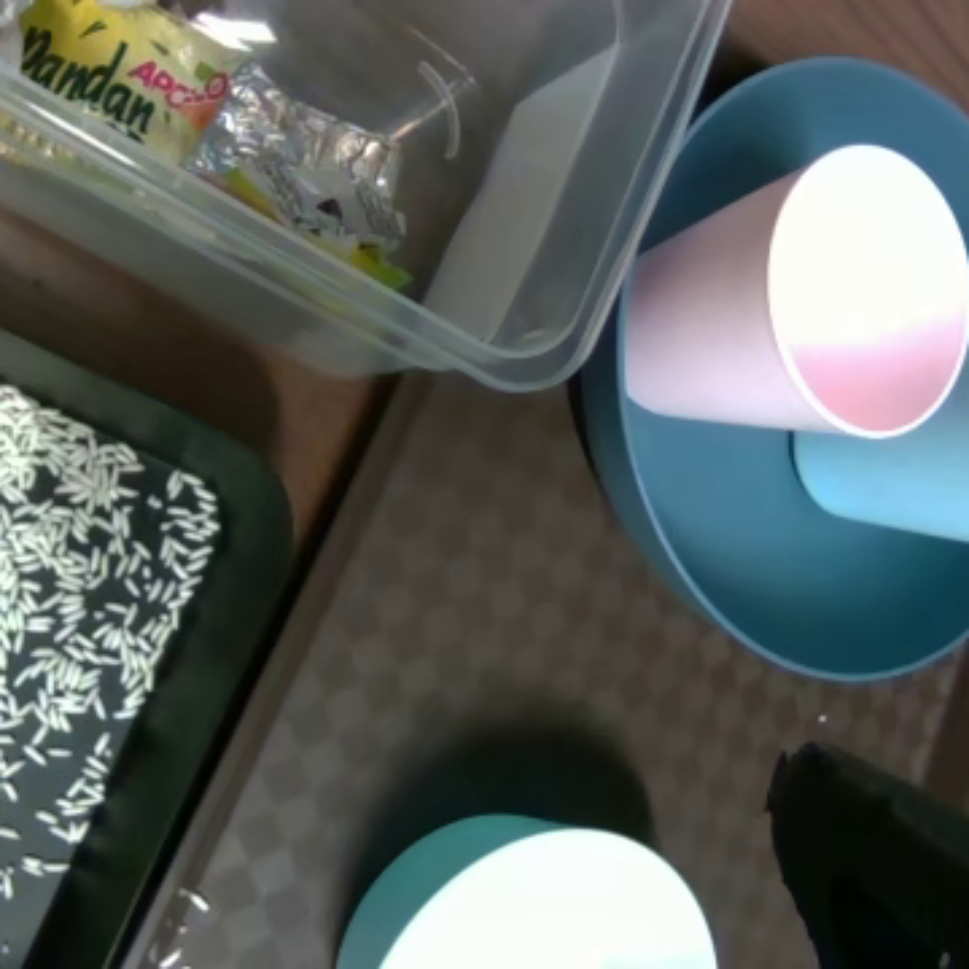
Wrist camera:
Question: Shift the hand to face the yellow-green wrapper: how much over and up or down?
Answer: 2.5 in left, 2.5 in up

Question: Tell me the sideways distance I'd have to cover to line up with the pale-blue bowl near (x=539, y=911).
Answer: 2.0 in right

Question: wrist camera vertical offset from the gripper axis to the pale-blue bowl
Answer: 5.6 in down

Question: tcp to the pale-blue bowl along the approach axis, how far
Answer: 3.8 in

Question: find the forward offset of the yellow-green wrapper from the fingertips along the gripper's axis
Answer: 7.3 in

